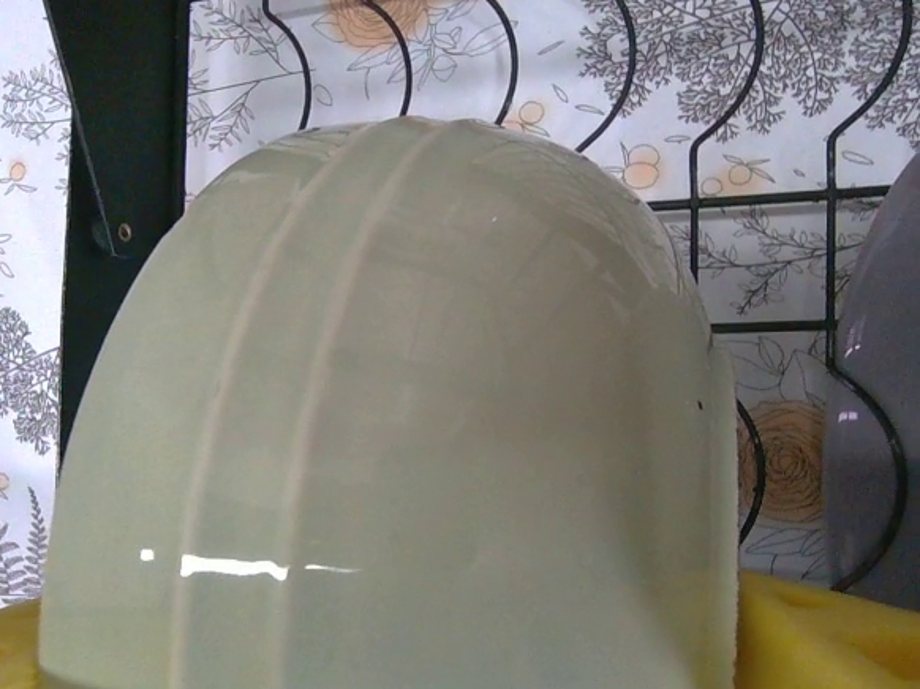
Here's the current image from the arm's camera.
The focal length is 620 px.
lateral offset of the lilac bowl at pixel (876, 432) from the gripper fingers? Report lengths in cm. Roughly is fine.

Right by 13 cm

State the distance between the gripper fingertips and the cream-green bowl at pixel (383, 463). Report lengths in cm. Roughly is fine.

5 cm

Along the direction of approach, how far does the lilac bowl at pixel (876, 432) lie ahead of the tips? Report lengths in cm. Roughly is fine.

8 cm

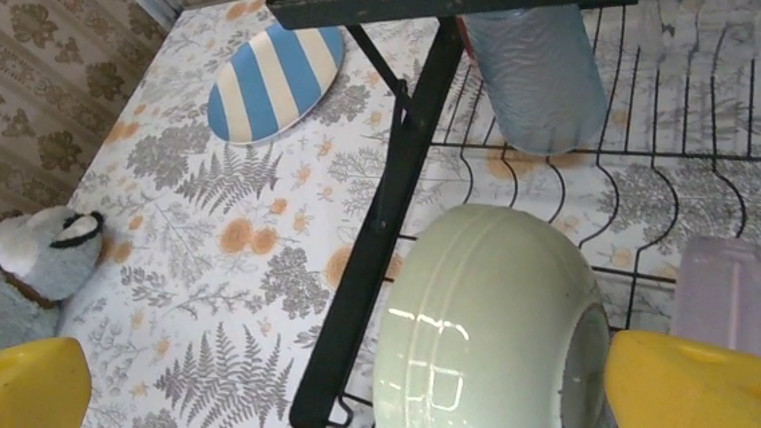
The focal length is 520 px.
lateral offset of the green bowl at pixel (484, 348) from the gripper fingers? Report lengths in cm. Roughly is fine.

Right by 6 cm

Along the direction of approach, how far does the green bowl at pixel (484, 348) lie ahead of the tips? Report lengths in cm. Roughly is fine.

9 cm

